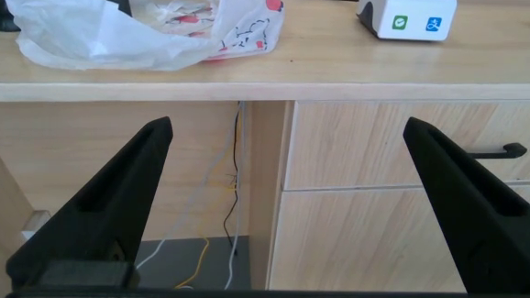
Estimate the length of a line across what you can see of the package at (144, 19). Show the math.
Physical span ≈ 27.6 cm
Opposite edges: (15, 19), (282, 19)
Apparent span = 282 - 15 = 267 px
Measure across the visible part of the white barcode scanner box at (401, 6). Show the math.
Physical span ≈ 12.4 cm
Opposite edges: (359, 4), (455, 9)
Apparent span = sqrt((455 - 359)^2 + (9 - 4)^2) = 96 px
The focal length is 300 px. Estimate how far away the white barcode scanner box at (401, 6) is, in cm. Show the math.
Depth = focal length * physical span / apparent span = 300 * 12.4 / 96 = 38.8 cm
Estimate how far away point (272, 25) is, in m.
0.350
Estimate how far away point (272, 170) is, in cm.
41.0
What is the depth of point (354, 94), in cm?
30.2
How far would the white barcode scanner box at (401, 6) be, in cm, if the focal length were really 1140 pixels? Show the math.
Depth = focal length * physical span / apparent span = 1140 * 12.4 / 96 = 147.2 cm
